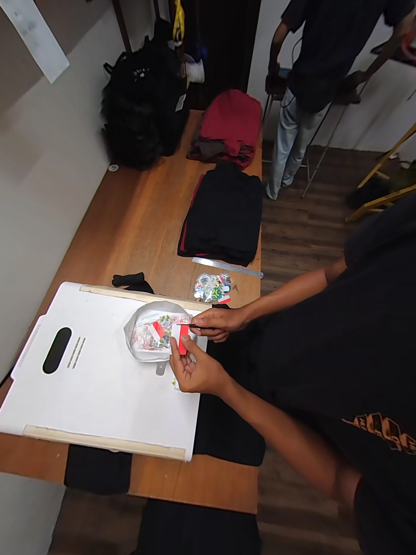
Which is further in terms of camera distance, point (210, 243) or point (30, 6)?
point (210, 243)

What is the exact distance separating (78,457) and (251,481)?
0.545m

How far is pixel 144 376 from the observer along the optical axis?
511 mm

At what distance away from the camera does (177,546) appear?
0.832 meters

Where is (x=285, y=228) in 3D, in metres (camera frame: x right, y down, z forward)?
(0.808, -0.514, 1.878)

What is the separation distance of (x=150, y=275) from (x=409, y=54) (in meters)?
2.736

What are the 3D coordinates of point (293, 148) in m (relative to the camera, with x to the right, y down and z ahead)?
(0.751, -1.139, 1.586)

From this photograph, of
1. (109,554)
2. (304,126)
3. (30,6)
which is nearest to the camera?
(30,6)

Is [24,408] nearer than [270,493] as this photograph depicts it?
Yes

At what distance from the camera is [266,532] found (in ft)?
3.384

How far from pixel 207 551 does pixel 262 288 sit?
1.478 metres

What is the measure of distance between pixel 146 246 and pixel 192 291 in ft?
1.019

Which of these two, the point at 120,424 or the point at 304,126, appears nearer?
the point at 120,424

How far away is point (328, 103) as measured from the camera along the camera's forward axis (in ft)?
4.486

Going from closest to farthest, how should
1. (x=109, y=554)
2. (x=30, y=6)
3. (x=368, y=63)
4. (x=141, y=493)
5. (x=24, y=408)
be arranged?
(x=30, y=6) → (x=24, y=408) → (x=141, y=493) → (x=109, y=554) → (x=368, y=63)

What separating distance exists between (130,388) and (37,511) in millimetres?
1467

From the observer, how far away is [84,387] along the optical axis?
0.487m

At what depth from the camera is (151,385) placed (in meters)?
0.507

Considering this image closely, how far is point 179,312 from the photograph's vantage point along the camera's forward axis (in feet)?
1.877

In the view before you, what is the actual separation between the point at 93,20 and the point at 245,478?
1903 mm

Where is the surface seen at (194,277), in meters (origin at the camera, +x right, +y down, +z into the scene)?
(-0.061, -0.002, 0.802)

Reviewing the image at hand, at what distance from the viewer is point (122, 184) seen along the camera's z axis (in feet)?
3.212

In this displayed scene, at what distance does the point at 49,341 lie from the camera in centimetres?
52.0
